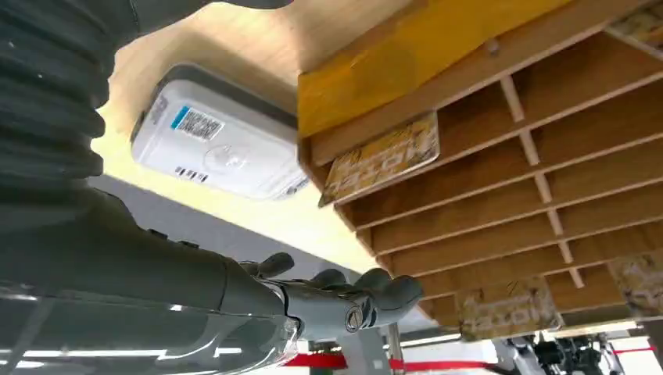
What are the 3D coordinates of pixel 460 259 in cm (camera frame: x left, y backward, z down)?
(-8.1, -21.2, 4.4)

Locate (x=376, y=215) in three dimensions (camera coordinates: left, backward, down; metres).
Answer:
(-0.026, -0.200, 0.015)

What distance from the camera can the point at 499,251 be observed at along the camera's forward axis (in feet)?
0.658

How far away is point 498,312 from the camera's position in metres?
0.206

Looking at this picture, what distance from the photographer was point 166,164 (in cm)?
24.0

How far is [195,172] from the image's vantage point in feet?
0.816

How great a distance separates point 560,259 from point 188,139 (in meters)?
0.245

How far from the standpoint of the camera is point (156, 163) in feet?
0.781

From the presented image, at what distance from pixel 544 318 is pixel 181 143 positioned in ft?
0.804

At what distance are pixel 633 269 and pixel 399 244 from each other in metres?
0.124

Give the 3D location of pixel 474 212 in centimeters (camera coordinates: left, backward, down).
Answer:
(-8.2, -19.4, 1.3)

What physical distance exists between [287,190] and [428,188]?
5.13 inches

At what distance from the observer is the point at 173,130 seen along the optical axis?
0.214m

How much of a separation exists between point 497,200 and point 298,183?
0.489 ft

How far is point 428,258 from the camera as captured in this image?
0.224 metres

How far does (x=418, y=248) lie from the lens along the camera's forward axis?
0.229 m

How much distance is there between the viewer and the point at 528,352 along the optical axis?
62.41 inches

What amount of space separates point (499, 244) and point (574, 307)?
6.8cm
